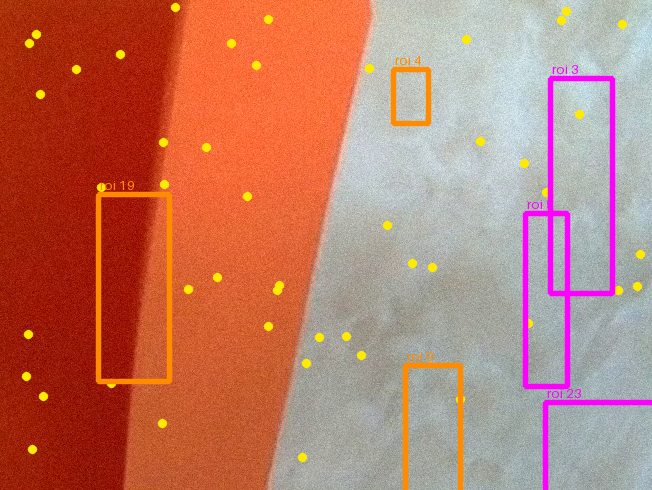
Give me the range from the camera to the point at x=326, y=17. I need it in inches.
6.3 inches.

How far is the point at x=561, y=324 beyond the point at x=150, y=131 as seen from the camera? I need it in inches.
5.2 inches.

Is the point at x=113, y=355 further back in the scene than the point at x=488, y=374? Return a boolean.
False

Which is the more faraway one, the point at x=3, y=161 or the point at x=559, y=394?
The point at x=559, y=394.

